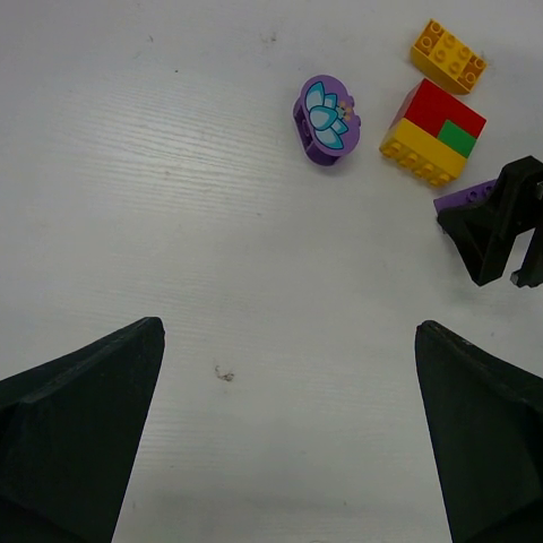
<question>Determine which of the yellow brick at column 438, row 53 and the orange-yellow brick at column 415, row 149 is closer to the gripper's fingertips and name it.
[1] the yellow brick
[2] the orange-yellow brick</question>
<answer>[2] the orange-yellow brick</answer>
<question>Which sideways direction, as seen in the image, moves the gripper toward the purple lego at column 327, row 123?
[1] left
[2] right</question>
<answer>[2] right</answer>
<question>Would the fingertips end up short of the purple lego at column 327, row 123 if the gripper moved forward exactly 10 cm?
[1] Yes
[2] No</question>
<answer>[1] Yes</answer>
